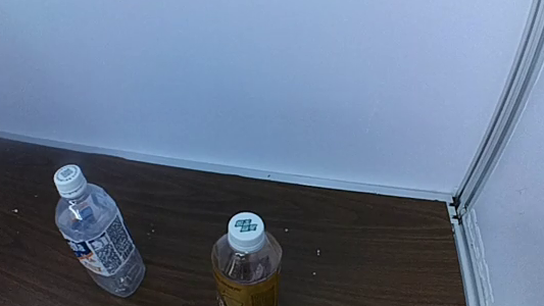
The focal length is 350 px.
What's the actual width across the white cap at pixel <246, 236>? 1.2in.
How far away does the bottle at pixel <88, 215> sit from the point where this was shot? 12.2in.
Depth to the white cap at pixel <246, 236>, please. 10.7in.
